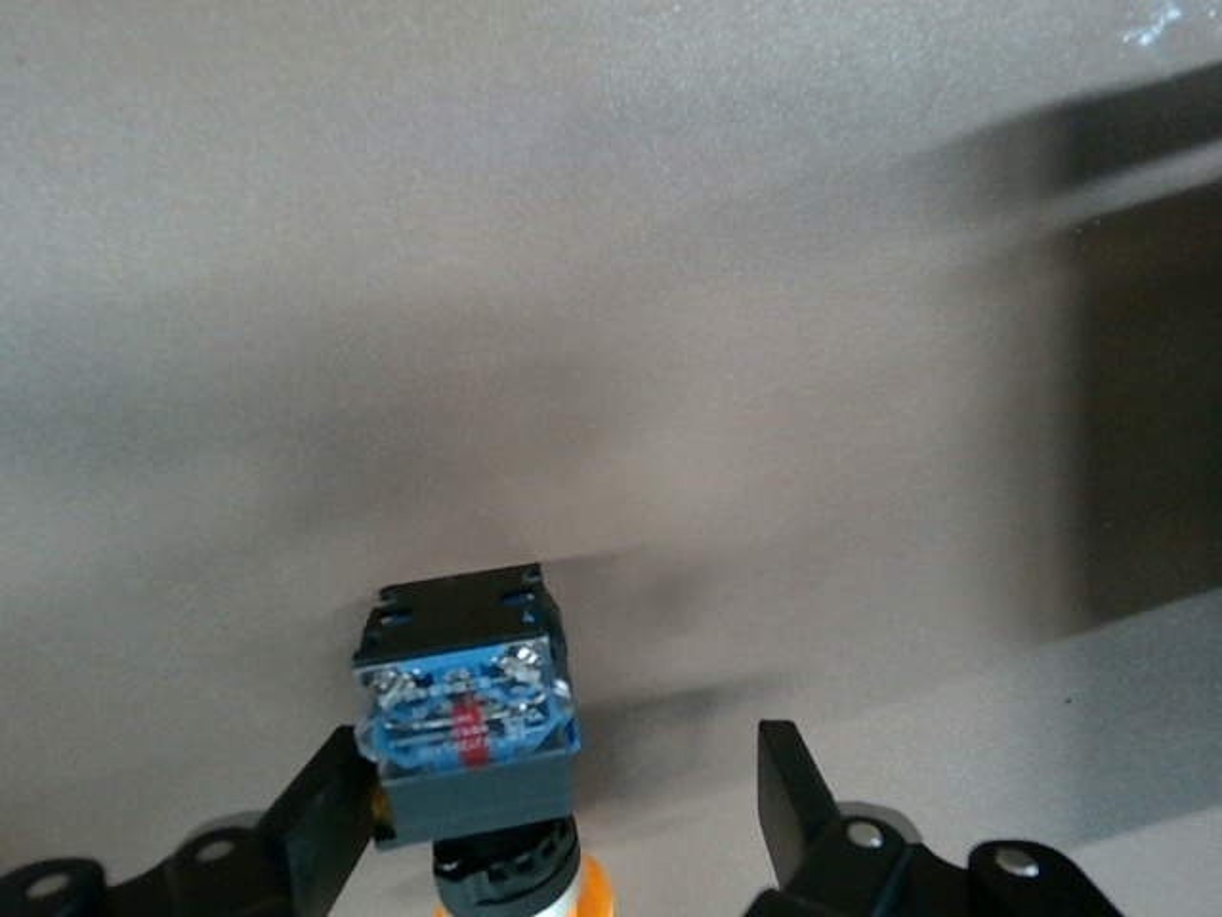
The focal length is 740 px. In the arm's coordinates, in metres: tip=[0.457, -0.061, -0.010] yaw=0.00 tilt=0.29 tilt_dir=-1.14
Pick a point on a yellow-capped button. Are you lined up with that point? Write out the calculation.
Yellow-capped button: pixel (598, 891)
Going straight down, the gripper lands at: (569, 740)
Offset right in the image ≈ 0.005 m
Offset up in the image ≈ -0.035 m
Image right, in the arm's axes = (cos(yaw), sin(yaw)) = (cos(0.00), sin(0.00)) = (1.000, 0.000)
Image up, in the arm's axes = (-sin(yaw), cos(yaw)) = (0.000, 1.000)
Move = offset right × image right + offset up × image up = 0.005 × (1.000, 0.000) + (-0.035) × (0.000, 1.000) = (0.005, -0.035) m
Goal = tip + move = (0.457, -0.061) + (0.005, -0.035) = (0.462, -0.096) m
Distance to move = √(0.005² + (-0.035)²) = 0.035 m
Lined up (within 0.02 m)? 0.035 ≥ 0.02, so no
